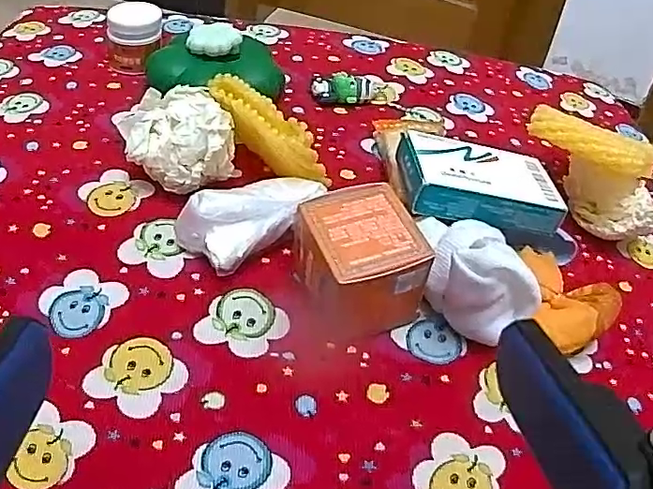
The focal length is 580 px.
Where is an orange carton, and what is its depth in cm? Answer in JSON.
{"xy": [361, 259], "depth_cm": 22.6}
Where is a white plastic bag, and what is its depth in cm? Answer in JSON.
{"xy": [239, 219], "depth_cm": 26.3}
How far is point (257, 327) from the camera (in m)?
0.25
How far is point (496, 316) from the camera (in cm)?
22.7
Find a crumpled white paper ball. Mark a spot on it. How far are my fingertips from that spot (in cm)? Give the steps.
Where the fingertips would meet: at (277, 312), depth ≈ 13.1 cm
Crumpled white paper ball: at (180, 142), depth ≈ 28.6 cm
Ahead = object depth - fingertip depth = 28.6 - 13.1 = 15.5 cm
Right of the fingertips ≈ -4.9 cm
Down from the fingertips ≈ -4.4 cm
Total distance = √(ahead² + right² + down²) = √(15.5² + (-4.9)² + (-4.4)²) = 16.8 cm
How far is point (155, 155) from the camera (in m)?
0.29
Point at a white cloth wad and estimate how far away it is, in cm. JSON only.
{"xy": [478, 278], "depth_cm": 21.7}
